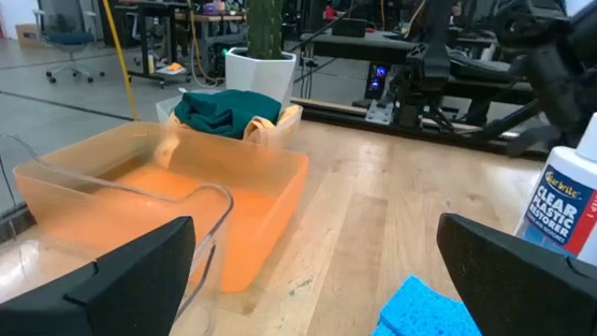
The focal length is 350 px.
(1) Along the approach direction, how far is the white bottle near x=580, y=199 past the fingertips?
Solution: About 11.3 centimetres.
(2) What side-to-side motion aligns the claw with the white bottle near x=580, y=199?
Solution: Right by 18.9 centimetres.
